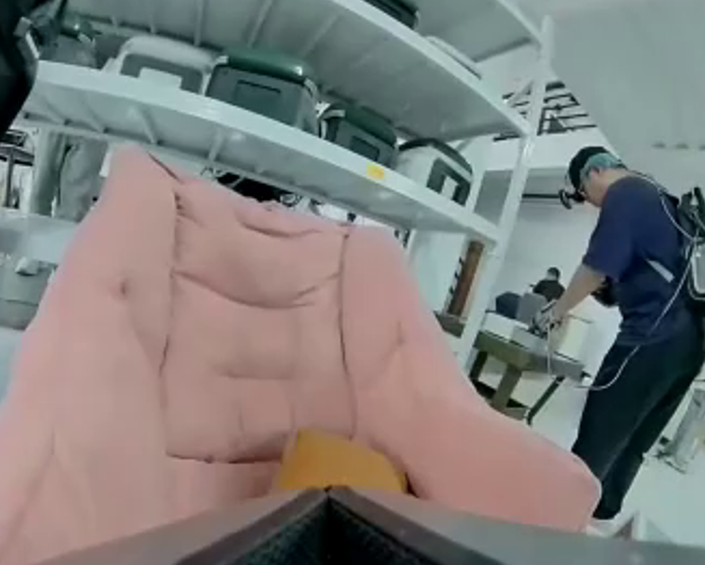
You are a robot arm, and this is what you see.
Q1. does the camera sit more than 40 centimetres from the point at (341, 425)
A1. yes

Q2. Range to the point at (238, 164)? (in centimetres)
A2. 114.3 centimetres

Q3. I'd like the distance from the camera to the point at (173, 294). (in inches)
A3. 18.7 inches

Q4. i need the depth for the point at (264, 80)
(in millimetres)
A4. 781 millimetres

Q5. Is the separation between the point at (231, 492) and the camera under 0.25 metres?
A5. no

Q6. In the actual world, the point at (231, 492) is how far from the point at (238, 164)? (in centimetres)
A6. 110.2 centimetres

